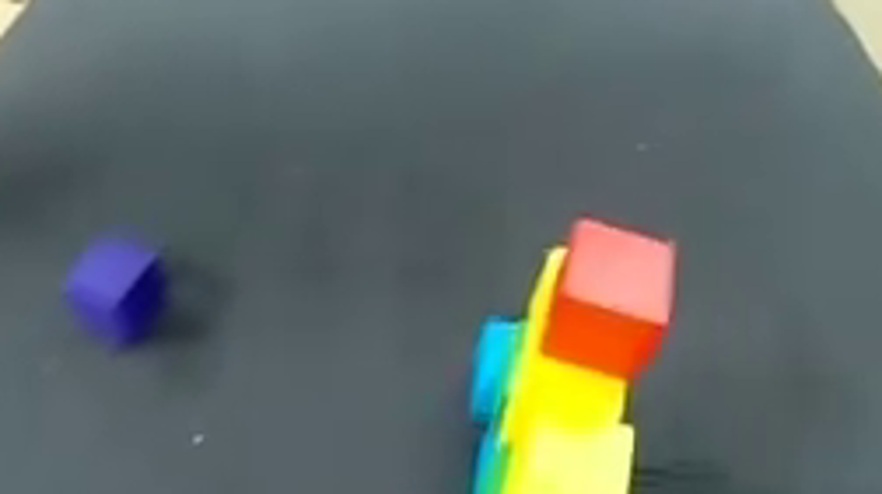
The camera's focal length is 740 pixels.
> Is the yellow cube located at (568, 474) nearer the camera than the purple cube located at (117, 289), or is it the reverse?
The yellow cube.
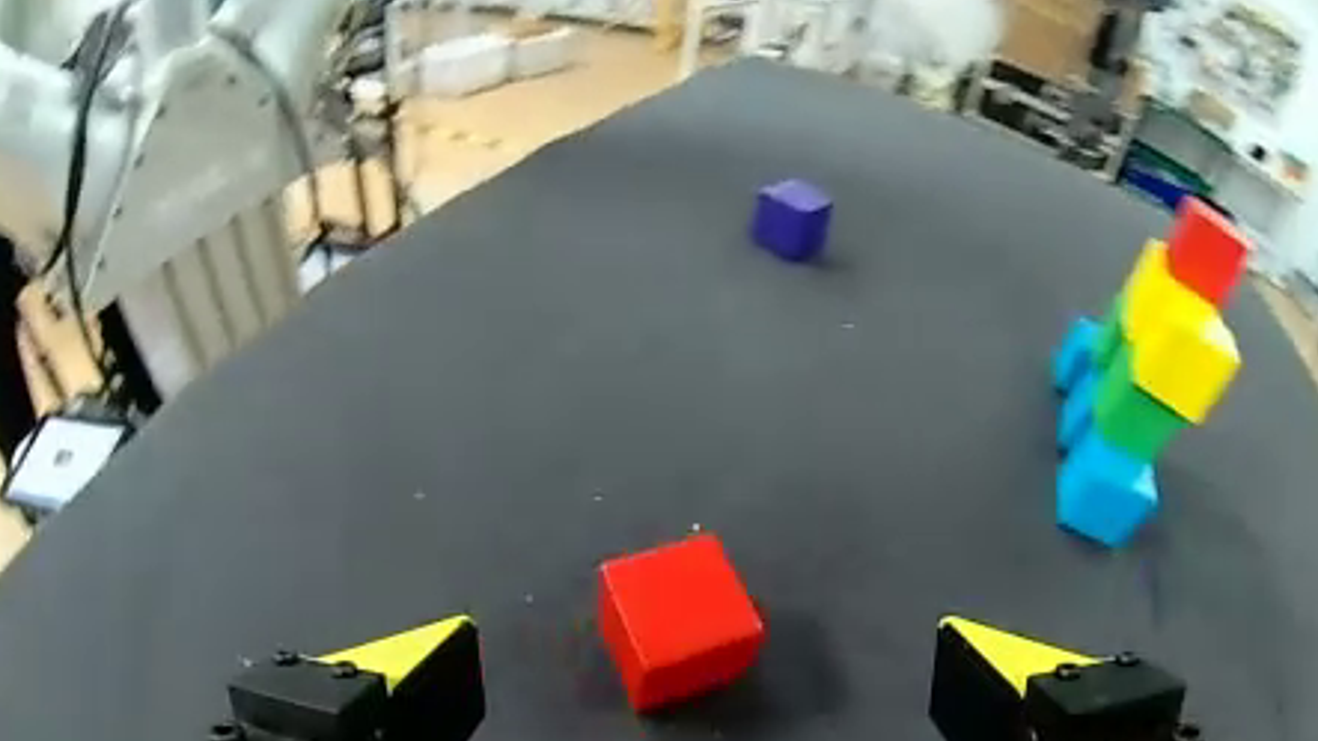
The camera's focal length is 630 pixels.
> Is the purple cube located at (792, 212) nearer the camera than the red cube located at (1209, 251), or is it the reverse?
The red cube.
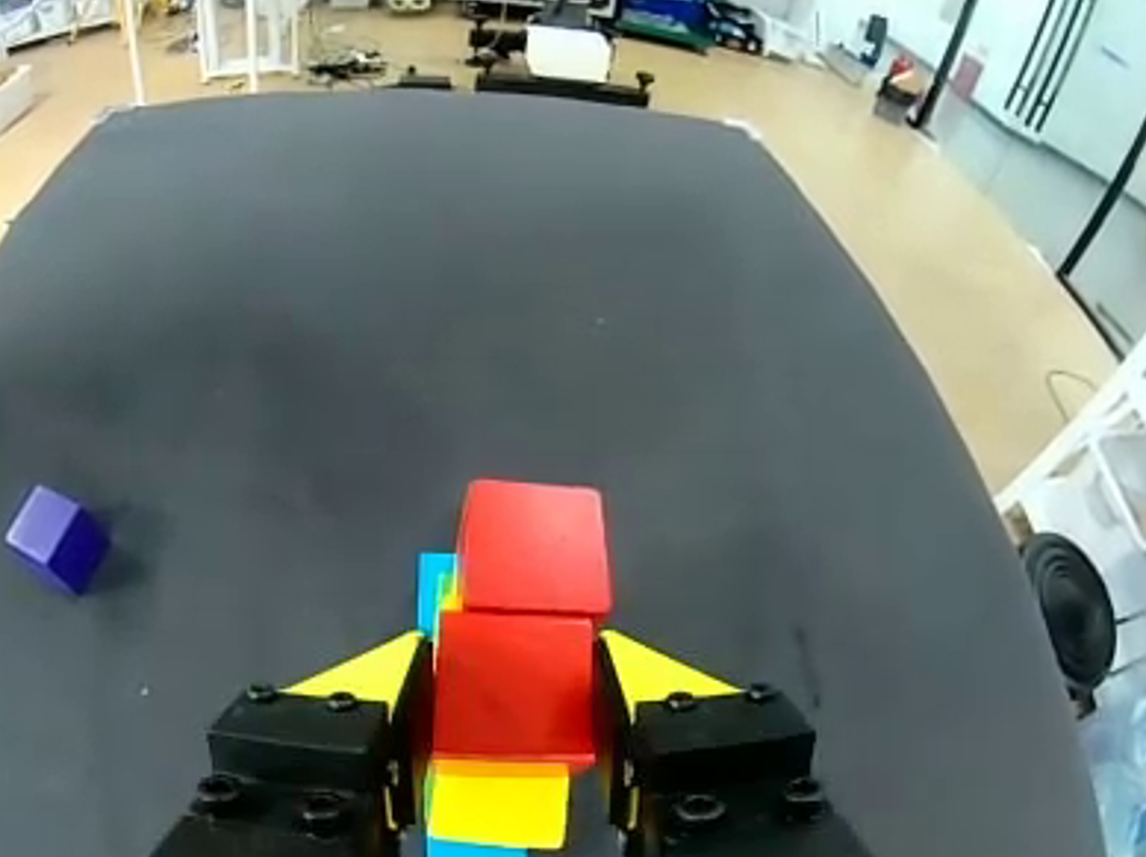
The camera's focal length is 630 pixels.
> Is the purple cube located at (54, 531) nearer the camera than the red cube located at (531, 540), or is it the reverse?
The red cube.
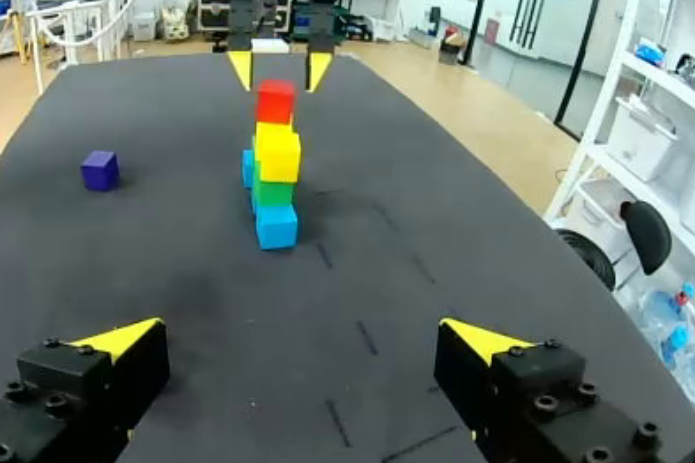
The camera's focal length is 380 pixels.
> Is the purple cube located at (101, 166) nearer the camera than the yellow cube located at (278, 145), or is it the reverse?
The yellow cube.
